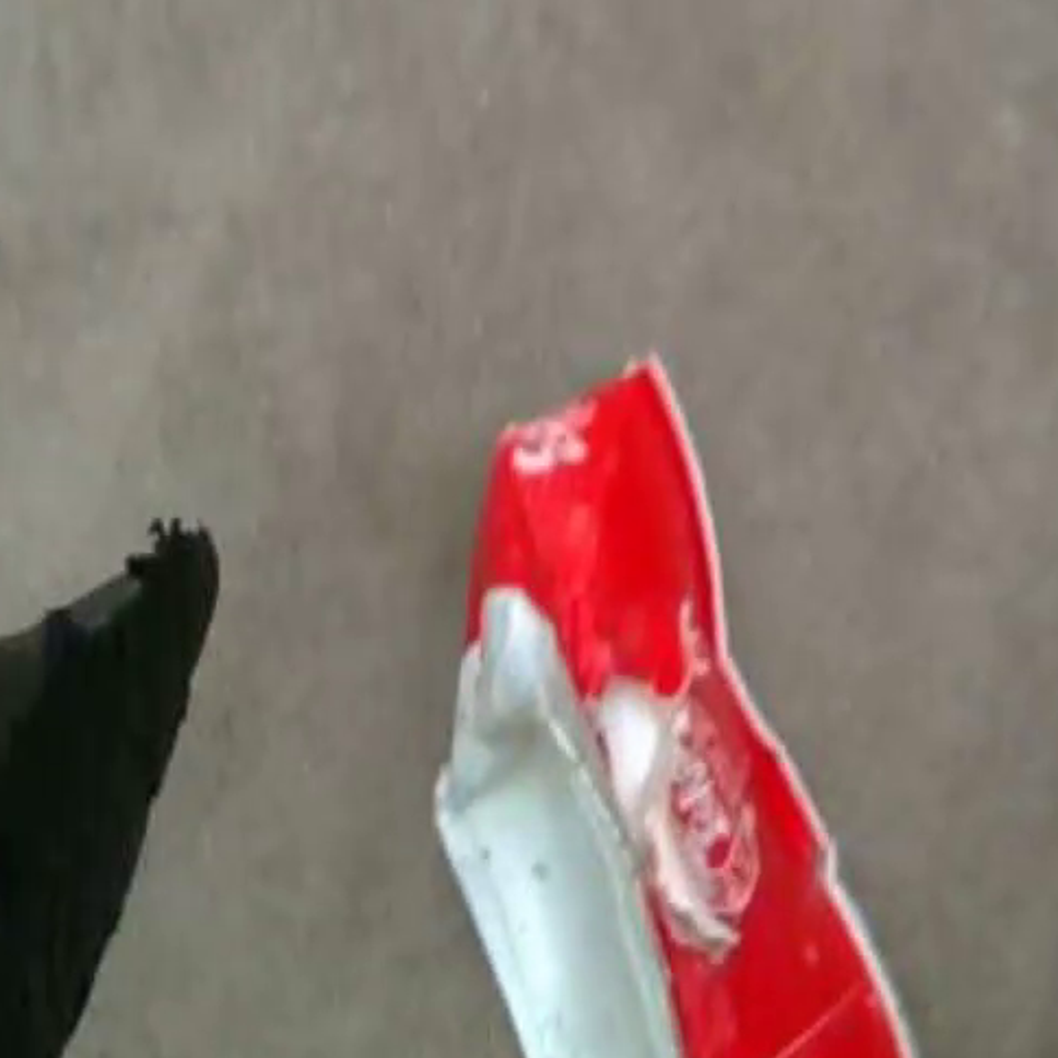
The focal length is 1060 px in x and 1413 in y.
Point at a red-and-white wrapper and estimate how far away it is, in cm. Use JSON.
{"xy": [715, 1037], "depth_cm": 23.8}
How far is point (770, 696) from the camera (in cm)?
29.0
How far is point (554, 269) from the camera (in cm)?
31.1
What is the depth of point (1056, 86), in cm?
34.7
